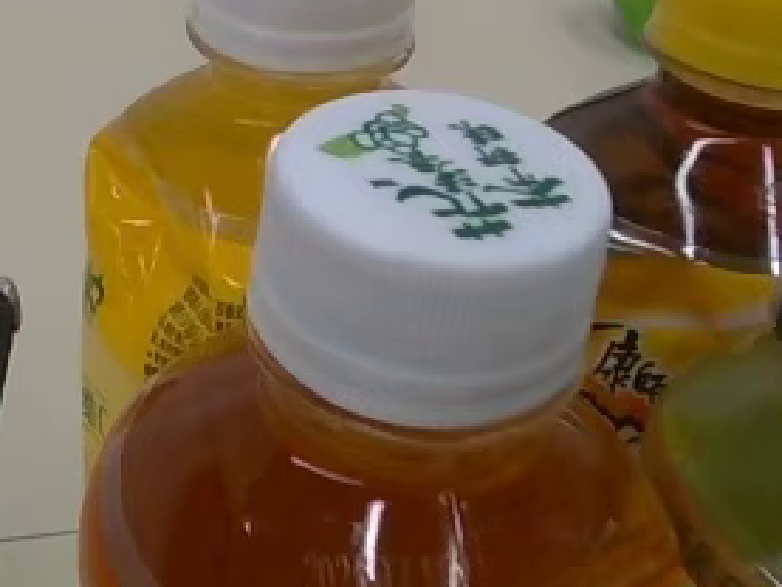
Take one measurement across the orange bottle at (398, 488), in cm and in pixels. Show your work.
True size ≈ 5.8 cm
Edge pixels: (88, 488), (647, 488)
Size in the image = 647 − 88 = 559 px
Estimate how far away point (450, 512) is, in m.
0.096
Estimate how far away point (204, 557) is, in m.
0.098
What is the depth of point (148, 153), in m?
0.159
